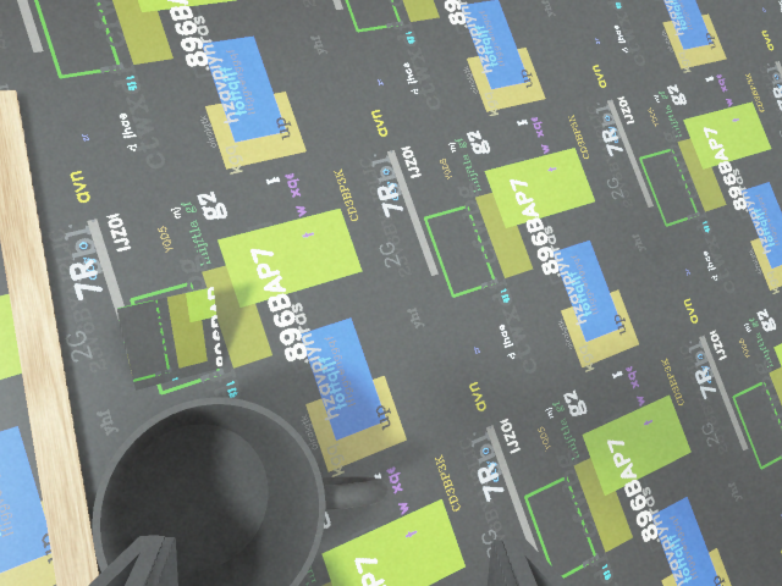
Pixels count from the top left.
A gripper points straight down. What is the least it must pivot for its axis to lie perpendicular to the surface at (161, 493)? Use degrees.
0

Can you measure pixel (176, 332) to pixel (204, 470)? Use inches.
3

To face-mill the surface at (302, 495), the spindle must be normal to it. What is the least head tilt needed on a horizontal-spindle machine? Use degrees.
3

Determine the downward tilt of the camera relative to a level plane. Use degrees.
66

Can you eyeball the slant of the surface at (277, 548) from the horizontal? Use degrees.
85

